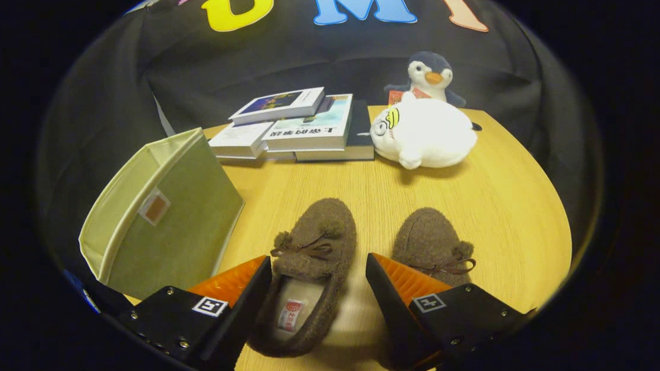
sensor-to-white animal at (425, 131) distance	272 millimetres
sensor-to-point at (431, 82) distance	307 millimetres
sensor-to-penguin at (430, 75) distance	295 millimetres
